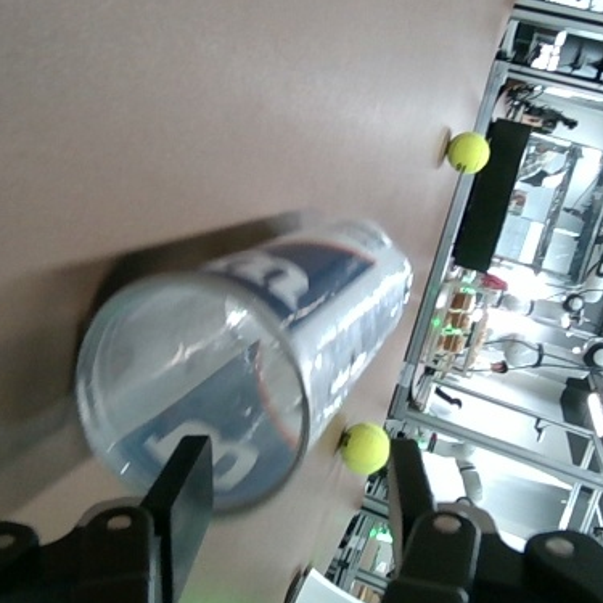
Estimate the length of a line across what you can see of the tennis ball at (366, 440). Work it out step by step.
Actual span ≈ 6.8 cm
Edge pixels: (356, 472), (373, 423)
Span in the image = sqrt((373 - 356)^2 + (472 - 423)^2) = 52 px
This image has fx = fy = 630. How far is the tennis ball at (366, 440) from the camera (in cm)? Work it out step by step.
Distance from the camera = focal length * actual span / span in the image = 630 * 6.8 / 52 = 82.4 cm
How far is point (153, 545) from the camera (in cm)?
10.9
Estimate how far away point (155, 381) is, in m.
0.209
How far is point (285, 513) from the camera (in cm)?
58.4
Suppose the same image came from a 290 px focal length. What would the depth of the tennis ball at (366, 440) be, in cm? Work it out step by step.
Distance from the camera = focal length * actual span / span in the image = 290 * 6.8 / 52 = 37.9 cm
